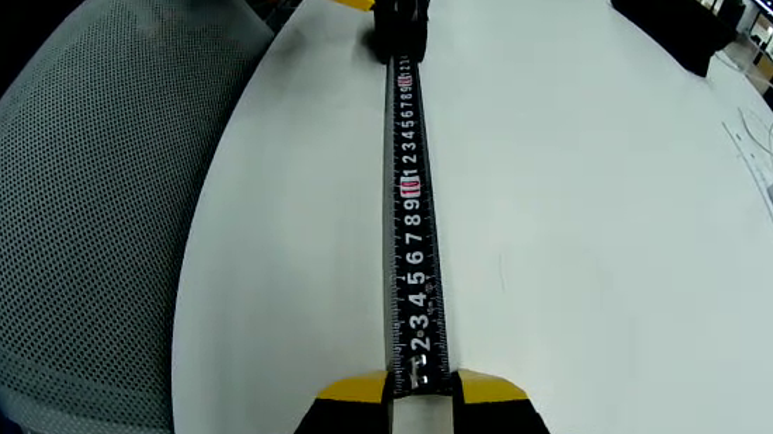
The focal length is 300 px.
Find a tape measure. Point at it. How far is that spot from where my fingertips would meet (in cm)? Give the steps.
Where the fingertips would meet: pixel (422, 370), depth ~ 12.5 cm
Tape measure: pixel (412, 252), depth ~ 13.9 cm
Ahead = object depth - fingertip depth = 13.9 - 12.5 = 1.4 cm
Right of the fingertips ~ -0.5 cm
Down from the fingertips ~ -5.3 cm
Distance = sqrt(ahead**2 + right**2 + down**2) = sqrt(1.4**2 + (-0.5)**2 + (-5.3)**2) = 5.5 cm
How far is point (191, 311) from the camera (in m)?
0.142
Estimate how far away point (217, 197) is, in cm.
17.6
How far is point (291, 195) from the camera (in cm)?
17.3
